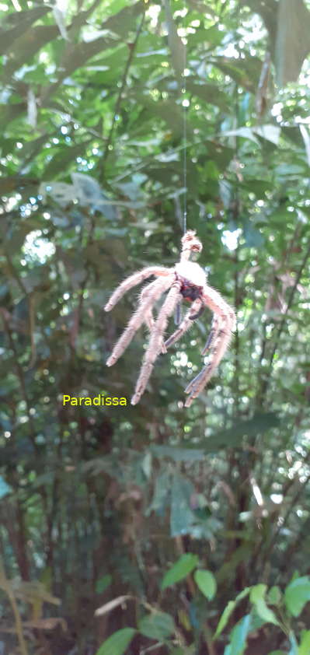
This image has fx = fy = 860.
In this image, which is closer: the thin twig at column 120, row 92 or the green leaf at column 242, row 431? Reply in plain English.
Between the thin twig at column 120, row 92 and the green leaf at column 242, row 431, the one more in the foreground is the thin twig.
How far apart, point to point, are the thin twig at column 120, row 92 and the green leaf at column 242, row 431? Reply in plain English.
The distance from the thin twig at column 120, row 92 to the green leaf at column 242, row 431 is 84 cm.
